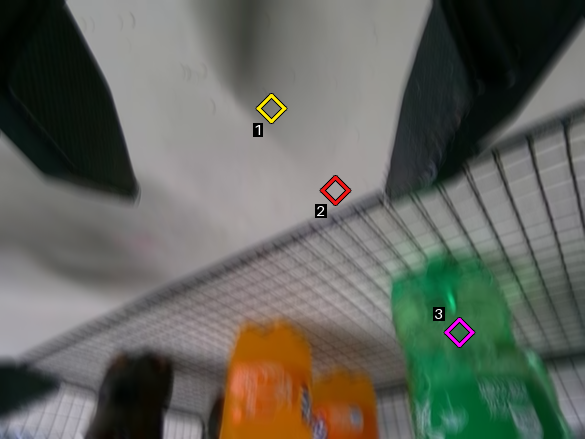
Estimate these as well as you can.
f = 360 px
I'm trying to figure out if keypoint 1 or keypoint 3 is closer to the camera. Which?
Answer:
keypoint 1
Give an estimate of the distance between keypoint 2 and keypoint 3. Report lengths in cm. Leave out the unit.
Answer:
8.9
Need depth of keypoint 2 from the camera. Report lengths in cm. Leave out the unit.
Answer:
16.3
